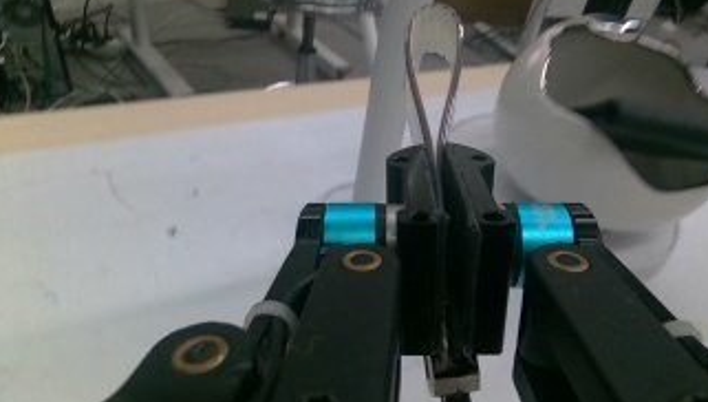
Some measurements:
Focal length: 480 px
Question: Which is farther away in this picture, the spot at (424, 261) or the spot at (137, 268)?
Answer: The spot at (137, 268).

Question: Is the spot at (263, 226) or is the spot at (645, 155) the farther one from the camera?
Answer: The spot at (263, 226).

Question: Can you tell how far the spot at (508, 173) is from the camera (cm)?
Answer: Around 28.8cm.

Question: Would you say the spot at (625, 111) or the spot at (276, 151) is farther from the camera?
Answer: The spot at (276, 151).

